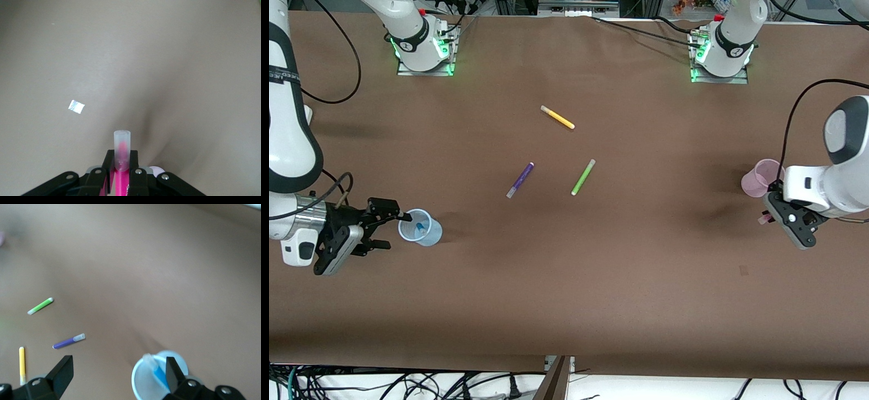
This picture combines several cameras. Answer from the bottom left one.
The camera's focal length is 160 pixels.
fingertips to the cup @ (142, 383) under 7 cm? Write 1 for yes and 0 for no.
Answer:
0
